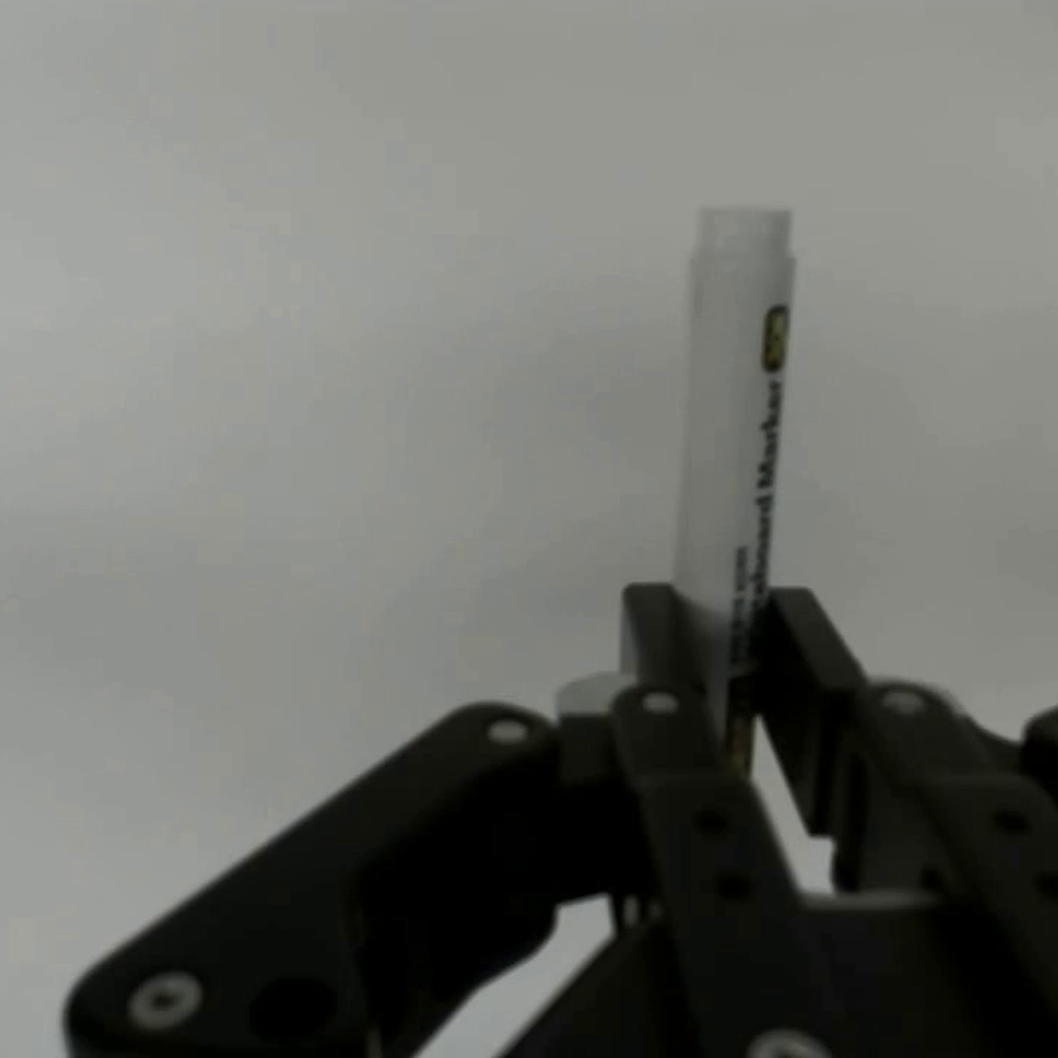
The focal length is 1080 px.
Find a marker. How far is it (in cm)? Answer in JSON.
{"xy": [744, 262], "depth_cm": 14.7}
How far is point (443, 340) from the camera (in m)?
0.34
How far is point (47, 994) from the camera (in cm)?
50.8
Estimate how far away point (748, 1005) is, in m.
0.07
